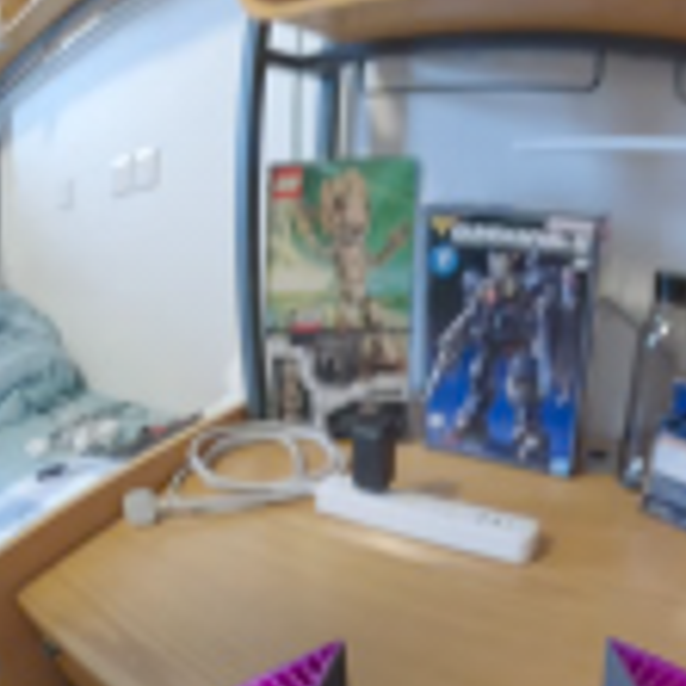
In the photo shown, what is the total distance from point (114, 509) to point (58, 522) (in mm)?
78

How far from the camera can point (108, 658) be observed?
0.349m

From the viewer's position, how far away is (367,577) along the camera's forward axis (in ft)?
1.429

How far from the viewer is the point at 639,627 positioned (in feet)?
1.096

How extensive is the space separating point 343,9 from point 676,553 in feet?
2.213

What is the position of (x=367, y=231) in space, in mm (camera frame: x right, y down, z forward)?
(26, -136, 652)

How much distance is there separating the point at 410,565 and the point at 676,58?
607 mm

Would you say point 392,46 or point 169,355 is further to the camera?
point 169,355

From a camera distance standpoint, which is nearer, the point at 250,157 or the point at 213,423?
the point at 250,157

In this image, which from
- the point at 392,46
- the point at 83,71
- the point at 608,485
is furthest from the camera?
the point at 83,71

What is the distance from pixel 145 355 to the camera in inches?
48.72

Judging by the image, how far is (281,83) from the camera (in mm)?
844

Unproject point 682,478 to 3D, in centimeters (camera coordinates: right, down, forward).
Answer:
(33.1, 12.6, 44.3)

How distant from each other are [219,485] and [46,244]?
124.9 cm

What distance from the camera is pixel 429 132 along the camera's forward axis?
2.461 ft

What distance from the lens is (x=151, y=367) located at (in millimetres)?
1234

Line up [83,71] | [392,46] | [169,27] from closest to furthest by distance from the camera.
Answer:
[392,46] → [169,27] → [83,71]

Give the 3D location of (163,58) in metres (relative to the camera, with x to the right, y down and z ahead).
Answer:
(-0.431, -0.640, 1.024)

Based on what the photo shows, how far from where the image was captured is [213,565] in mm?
466

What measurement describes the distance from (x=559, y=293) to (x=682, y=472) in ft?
0.731

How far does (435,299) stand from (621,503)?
12.15 inches

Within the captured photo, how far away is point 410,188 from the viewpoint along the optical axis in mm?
630

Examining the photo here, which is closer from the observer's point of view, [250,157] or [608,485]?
[608,485]
